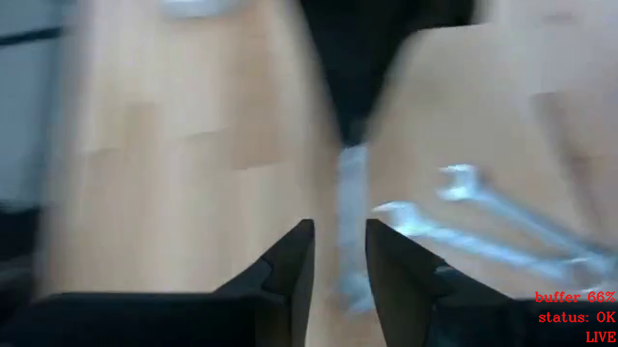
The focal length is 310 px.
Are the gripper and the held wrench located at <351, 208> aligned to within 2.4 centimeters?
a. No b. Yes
a. No
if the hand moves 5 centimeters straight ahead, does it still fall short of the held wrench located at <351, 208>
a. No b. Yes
b. Yes
